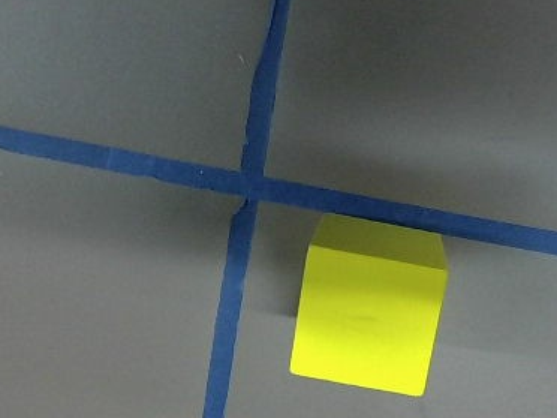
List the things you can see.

Yellow block, blue tape, grey surface

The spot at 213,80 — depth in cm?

28.0 cm

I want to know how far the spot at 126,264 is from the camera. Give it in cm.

30.3 cm

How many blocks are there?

One

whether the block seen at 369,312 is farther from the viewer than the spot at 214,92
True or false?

False

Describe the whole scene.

A bright yellow block rests on a plain grey surface. Two strips of blue tape cross on the surface, dividing it into four sections. The block is in the lower right section, close to one of the strips.

